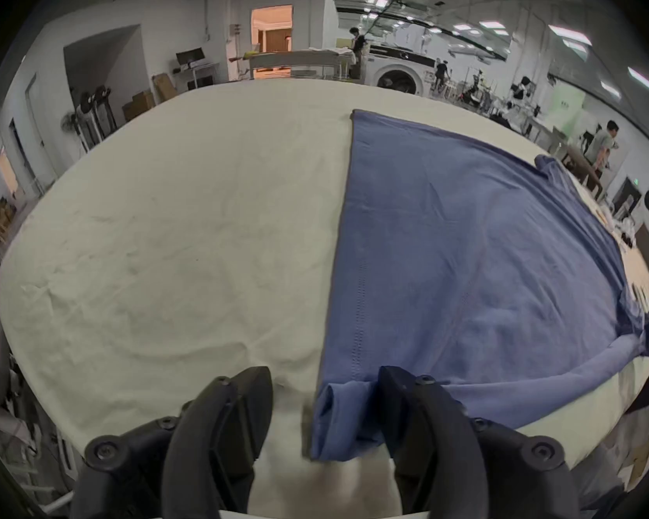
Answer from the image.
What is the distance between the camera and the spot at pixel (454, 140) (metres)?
0.319 metres
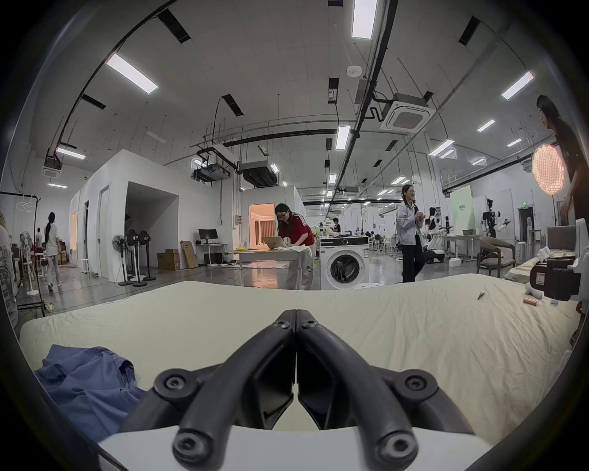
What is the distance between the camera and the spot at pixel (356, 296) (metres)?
0.745 metres
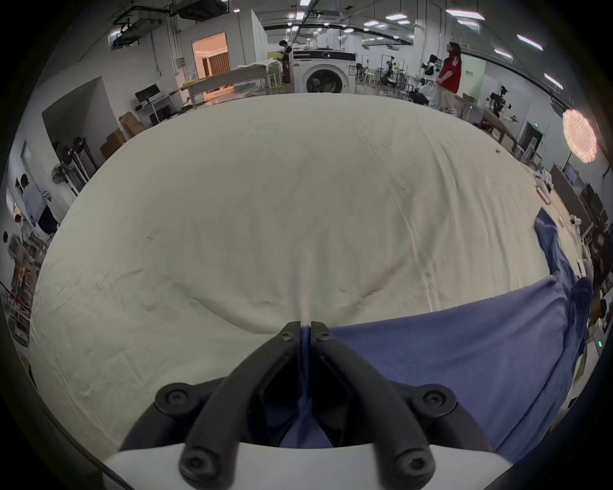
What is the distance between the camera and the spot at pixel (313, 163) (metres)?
0.208 metres
